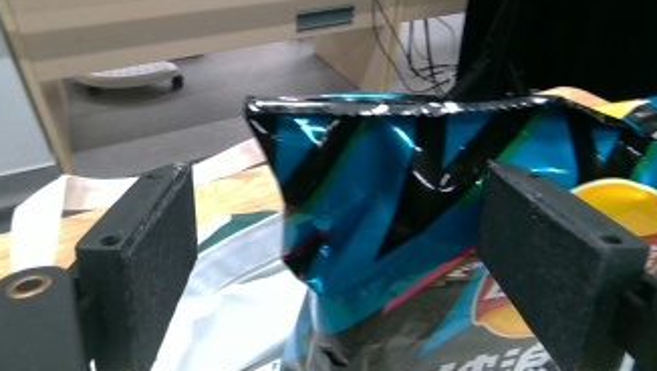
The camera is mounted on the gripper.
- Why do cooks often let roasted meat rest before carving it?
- Resting helps the meat hold on to its juices when it is cut.
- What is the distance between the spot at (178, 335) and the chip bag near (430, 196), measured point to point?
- 175 mm
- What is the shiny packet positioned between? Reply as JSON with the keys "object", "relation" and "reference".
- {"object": "shiny packet", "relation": "between", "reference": "two black gripper fingers"}
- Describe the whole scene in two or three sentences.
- A shiny blue and black snack bag stands in front of the camera, with a black gripper finger on either side of it. Pale, silvery material and a wooden surface are visible to its left. Behind them are a beige desk, a grey floor, some dark cables and a black area at the upper right.
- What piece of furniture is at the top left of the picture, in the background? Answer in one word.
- desk
